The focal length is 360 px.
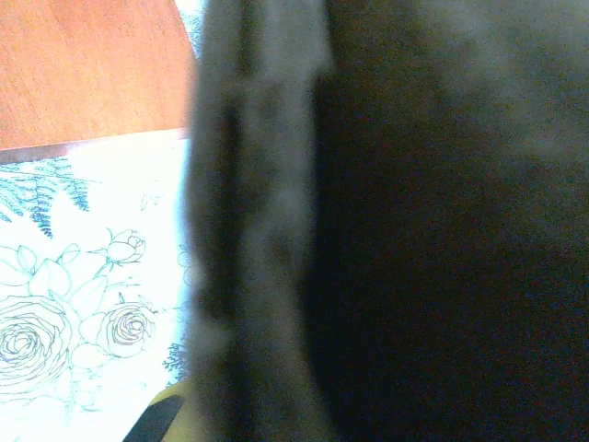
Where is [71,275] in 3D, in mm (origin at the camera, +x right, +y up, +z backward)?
(-103, -25, -161)

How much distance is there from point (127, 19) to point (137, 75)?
0.031 meters

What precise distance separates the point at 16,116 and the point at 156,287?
0.318 ft

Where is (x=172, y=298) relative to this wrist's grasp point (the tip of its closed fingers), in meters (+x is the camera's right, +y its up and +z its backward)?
(-0.069, -0.007, -0.097)

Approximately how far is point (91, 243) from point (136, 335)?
0.050m

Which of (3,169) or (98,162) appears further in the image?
(98,162)

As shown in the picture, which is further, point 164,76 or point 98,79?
point 164,76

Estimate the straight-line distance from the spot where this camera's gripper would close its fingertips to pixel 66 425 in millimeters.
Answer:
125

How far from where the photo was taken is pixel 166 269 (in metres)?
0.192

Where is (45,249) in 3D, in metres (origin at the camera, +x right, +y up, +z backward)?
(-0.111, -0.012, -0.157)

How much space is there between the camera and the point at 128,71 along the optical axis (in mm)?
180

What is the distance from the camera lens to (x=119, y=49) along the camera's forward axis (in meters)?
0.180

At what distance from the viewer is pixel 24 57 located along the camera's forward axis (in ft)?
0.494

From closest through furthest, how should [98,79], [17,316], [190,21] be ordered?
[17,316] < [98,79] < [190,21]

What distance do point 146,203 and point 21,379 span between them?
0.305 feet

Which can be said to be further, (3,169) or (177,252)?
(177,252)

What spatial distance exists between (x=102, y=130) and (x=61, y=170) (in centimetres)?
2.7

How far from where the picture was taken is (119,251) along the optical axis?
0.581 feet

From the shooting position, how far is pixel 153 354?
17.8cm

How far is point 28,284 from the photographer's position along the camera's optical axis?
150 mm

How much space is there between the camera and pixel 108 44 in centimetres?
17.6

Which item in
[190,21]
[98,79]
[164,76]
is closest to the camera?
[98,79]

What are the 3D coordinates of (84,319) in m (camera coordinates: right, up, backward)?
(-0.097, -0.045, -0.161)

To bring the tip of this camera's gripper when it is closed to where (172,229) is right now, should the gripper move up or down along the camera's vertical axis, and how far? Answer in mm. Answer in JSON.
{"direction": "up", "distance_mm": 30}

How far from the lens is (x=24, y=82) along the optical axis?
0.487ft

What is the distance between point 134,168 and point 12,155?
54 millimetres
